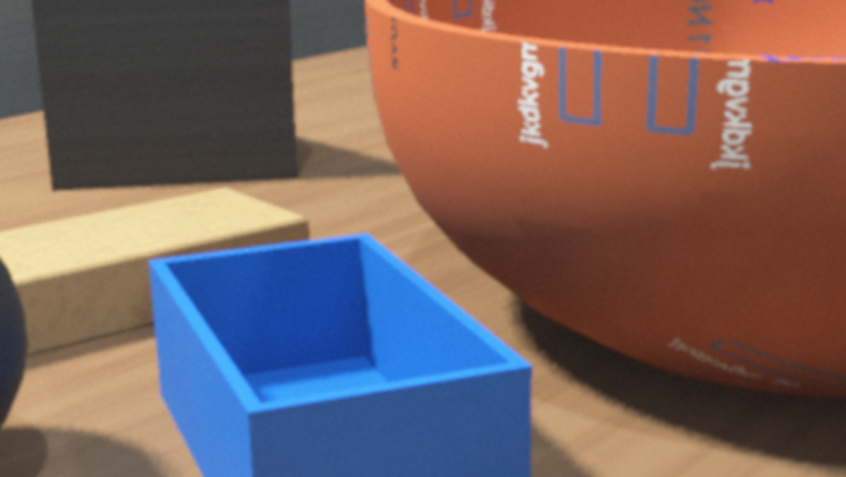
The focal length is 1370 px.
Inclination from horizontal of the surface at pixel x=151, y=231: 0 degrees
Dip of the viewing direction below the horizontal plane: 17 degrees
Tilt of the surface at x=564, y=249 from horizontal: 64 degrees
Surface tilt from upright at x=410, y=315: 0 degrees
